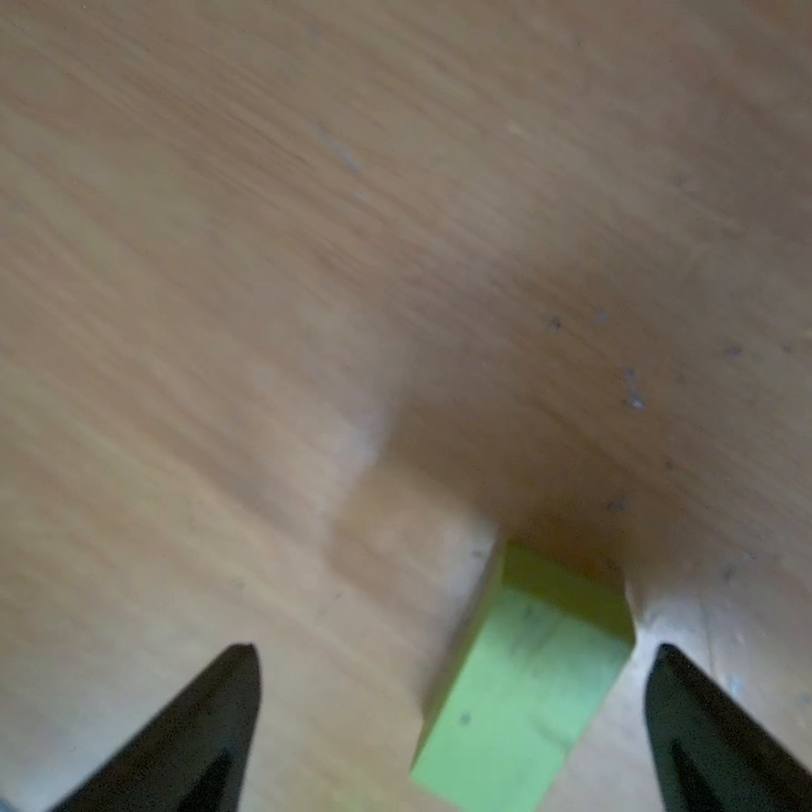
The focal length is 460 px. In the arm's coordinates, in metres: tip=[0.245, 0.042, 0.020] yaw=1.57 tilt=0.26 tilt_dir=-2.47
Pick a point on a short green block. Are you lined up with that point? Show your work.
Short green block: pixel (529, 688)
Going straight down, the gripper lands at: (453, 607)
Error right in the picture ~ 0.019 m
Error up in the picture ~ -0.006 m
Picture right, in the arm's axes = (cos(yaw), sin(yaw)) = (cos(1.57), sin(1.57)) = (0.001, 1.000)
Picture up, in the arm's axes = (-sin(yaw), cos(yaw)) = (-1.000, 0.001)
Move = error right * picture right + error up * picture up = 0.019 * (0.001, 1.000) + (-0.006) * (-1.000, 0.001) = (0.006, 0.019) m
Goal = tip + move = (0.245, 0.042) + (0.006, 0.019) = (0.251, 0.061) m
Distance to move = sqrt(0.006**2 + 0.019**2) = 0.01992 m
Lined up (within 0.02 m)? 0.01992 < 0.02, so yes
